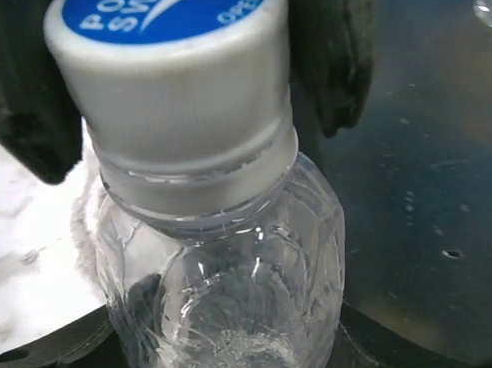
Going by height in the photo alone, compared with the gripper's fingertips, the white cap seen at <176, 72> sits higher.
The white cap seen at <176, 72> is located 11 centimeters from the end effector's fingertips.
